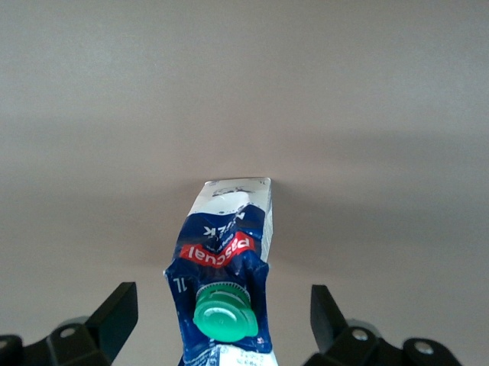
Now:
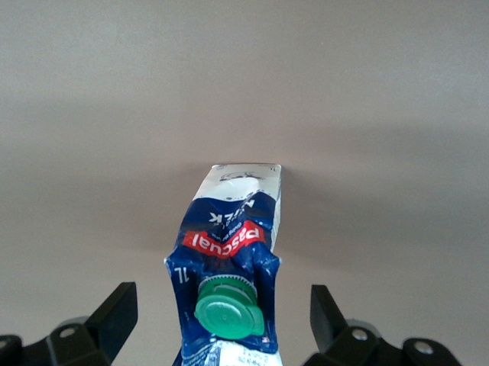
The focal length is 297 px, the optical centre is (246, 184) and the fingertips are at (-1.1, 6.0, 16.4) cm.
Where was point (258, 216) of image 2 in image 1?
[248, 227]
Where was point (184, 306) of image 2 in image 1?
[183, 314]
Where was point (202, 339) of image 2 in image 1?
[201, 344]
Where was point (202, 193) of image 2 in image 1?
[196, 208]
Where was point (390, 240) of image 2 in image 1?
[383, 244]
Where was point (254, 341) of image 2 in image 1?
[250, 342]
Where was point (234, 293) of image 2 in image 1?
[228, 299]
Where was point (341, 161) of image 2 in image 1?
[330, 171]
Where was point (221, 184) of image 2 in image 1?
[213, 199]
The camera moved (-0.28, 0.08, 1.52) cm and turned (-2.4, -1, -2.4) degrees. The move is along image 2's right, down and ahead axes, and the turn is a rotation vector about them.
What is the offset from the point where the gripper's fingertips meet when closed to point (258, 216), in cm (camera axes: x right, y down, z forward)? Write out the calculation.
Same point in image 1: (248, 227)
Lens distortion: small
Without the rotation = (248, 227) rotated by (2.4, 1, 2.4) degrees = (252, 215)
Shift in x = 252 − 258 = -6 px, too small to triangulate
Depth by eye ≈ 17.9 cm
Right of the camera = (x − centre x) × depth ÷ focal length = (258 − 246) × 17.9 ÷ 297 = 0.7 cm
Down from the camera = (y − centre y) × depth ÷ focal length = (216 − 184) × 17.9 ÷ 297 = 1.9 cm
Offset = (right, down, depth) − fingertips = (0.7, 1.9, 17.9) − (-1.1, 6.0, 16.4) = (1.8, -4.1, 1.5) cm
Between the fingers? no
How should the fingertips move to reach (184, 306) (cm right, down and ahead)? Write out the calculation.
Same point in image 1: (183, 314)
Lens distortion: small
Without the rotation = (183, 314) rotated by (2.4, 1, 2.4) degrees = (184, 296)
Shift in y = 296 − 306 = -10 px
Pixels from centre = 296 − 184 = 112 px
Depth = (focal length × move down − pixels from centre × move ahead) ÷ shift = (297 × 0.08 − 112 × 1.52) ÷ (-10) = (23.76 − 170.24) ÷ (-10) = -146.48 ÷ (-10) = 14.6 cm
Right of the camera = (x − centre x) × depth ÷ focal length = (184 − 246) × 14.6 ÷ 297 = -3.0 cm
Down from the camera = (y − centre y) × depth ÷ focal length = (306 − 184) × 14.6 ÷ 297 = 6.0 cm
Offset = (right, down, depth) − fingertips = (-3.0, 6.0, 14.6) − (-1.1, 6.0, 16.4) = (-1.9, 0.0, -1.8) cm
Between the fingers? maybe
